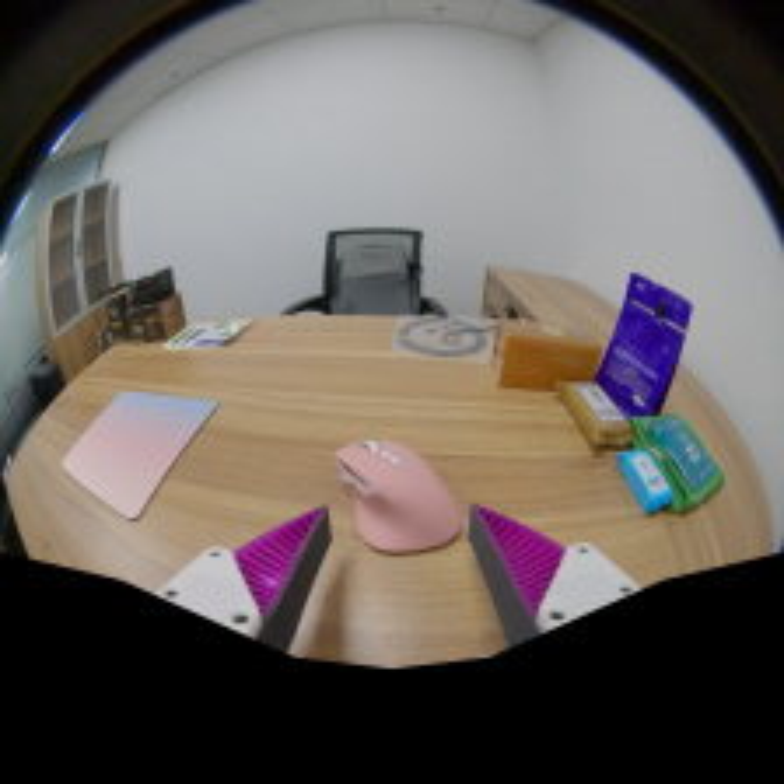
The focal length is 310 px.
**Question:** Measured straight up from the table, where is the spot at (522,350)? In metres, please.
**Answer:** 0.056

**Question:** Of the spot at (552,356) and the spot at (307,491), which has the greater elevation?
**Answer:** spot at (552,356)

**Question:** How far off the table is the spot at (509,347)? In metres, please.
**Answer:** 0.059

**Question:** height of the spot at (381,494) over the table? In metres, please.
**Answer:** 0.039

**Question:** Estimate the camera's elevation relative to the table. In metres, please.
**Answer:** 0.214

